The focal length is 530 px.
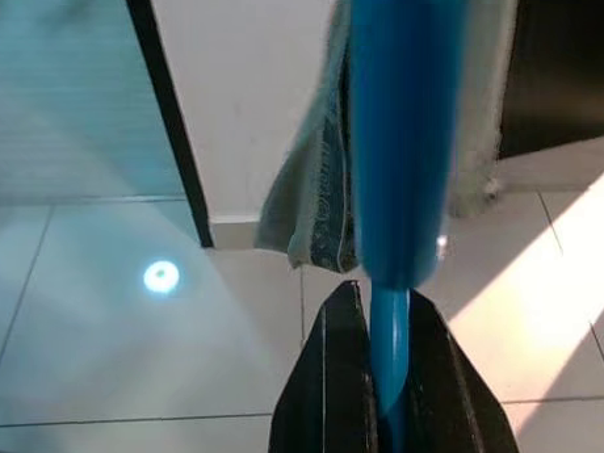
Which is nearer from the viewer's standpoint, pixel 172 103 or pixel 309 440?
pixel 309 440

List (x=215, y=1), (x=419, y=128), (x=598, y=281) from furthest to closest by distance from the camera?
(x=598, y=281)
(x=215, y=1)
(x=419, y=128)

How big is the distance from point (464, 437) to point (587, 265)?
110.1 centimetres

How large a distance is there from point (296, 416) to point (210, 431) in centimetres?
87.7

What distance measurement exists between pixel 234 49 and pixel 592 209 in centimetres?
82.7

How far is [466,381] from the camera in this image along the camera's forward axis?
7.3 cm

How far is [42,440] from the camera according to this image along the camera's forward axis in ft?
2.858

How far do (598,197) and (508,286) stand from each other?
0.318 meters

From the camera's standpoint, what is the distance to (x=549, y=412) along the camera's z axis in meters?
0.871

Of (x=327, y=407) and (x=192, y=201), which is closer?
(x=327, y=407)

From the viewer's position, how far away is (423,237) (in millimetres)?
70

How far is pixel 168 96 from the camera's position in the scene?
784mm

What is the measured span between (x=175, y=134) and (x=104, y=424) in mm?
486

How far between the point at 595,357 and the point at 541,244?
0.824 feet

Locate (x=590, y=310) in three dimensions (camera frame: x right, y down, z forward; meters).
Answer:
(0.538, 0.157, 0.966)

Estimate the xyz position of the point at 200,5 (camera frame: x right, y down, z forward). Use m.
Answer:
(-0.133, -0.289, 0.708)

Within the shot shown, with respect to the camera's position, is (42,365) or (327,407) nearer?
(327,407)

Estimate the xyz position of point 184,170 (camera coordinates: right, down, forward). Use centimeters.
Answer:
(-19.1, -9.2, 88.5)

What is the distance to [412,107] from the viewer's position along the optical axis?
6.1 centimetres

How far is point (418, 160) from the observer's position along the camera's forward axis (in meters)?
0.064

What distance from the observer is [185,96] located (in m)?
0.801

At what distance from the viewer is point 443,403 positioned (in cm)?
6.8

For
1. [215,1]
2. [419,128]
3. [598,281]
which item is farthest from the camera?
[598,281]
